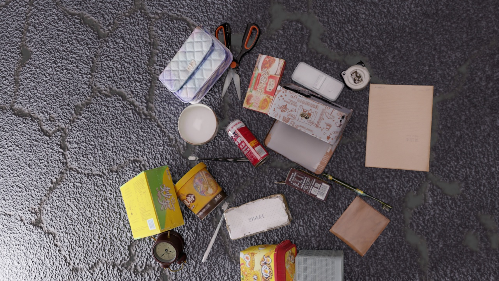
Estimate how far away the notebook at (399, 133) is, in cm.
88.8
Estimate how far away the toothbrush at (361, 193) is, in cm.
90.2
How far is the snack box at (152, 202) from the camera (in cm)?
94.9
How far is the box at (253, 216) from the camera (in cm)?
93.9
